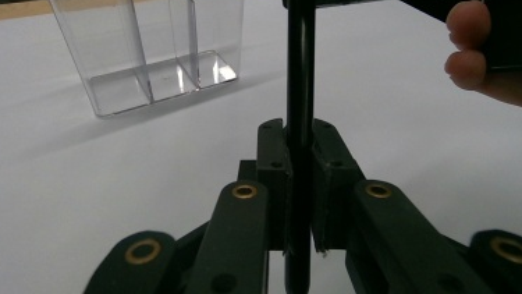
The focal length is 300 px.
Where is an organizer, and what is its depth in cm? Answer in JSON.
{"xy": [149, 11], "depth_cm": 20.0}
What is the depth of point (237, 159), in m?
0.22
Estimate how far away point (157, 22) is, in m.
0.21
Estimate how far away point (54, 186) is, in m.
0.19
